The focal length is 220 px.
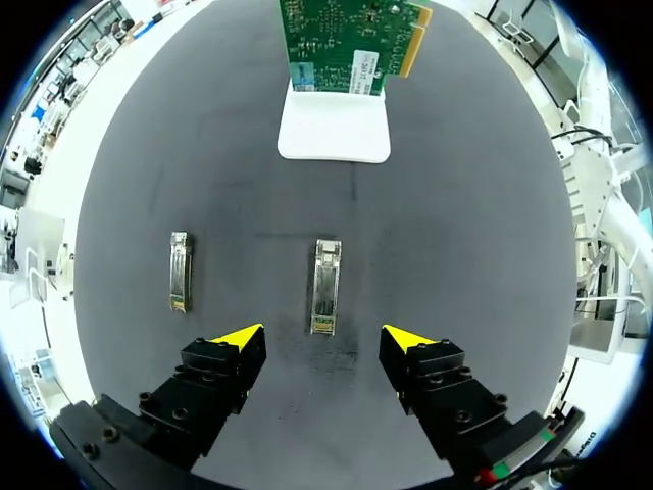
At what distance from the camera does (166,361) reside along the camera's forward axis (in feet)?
0.39

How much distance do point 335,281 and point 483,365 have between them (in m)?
0.15

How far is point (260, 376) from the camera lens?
12.3 centimetres

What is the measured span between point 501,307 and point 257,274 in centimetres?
19.2

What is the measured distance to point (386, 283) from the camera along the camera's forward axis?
0.434 feet

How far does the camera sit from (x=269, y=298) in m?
0.13

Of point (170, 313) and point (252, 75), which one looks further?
point (252, 75)

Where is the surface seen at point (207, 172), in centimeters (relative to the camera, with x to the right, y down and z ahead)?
(-9.3, -5.9, 13.9)

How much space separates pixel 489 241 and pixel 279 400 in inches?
7.83

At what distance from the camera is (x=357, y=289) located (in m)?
0.13

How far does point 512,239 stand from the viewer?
0.14 m

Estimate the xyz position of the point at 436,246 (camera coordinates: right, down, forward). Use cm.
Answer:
(7.4, -0.1, 13.6)

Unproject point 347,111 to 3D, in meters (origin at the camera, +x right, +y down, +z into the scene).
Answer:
(0.014, -0.105, 0.141)

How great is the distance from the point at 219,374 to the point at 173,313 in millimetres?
92

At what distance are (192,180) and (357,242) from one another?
135 millimetres

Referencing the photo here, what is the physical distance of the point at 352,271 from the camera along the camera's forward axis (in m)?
0.13

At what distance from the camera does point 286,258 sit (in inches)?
5.23

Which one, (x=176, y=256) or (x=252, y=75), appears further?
(x=252, y=75)

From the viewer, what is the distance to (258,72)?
153 mm

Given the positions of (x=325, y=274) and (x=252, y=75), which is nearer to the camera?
(x=325, y=274)

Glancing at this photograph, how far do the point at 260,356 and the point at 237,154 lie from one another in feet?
0.46
